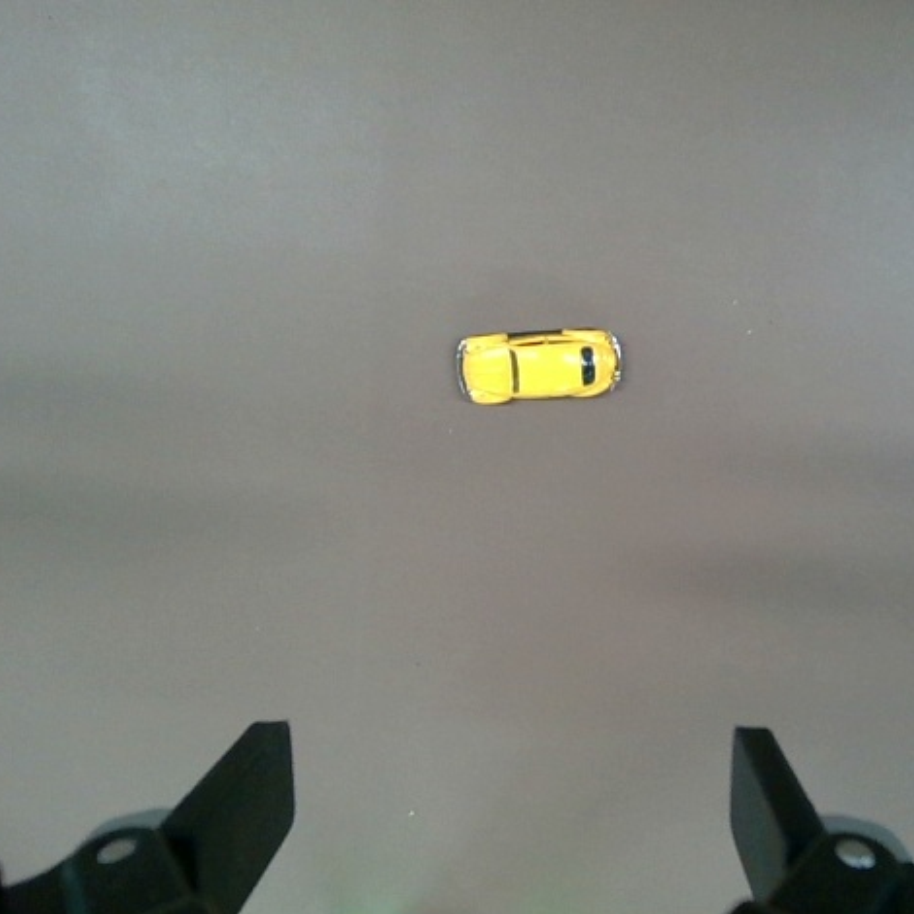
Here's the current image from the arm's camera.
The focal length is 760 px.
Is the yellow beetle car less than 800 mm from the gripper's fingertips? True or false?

True.

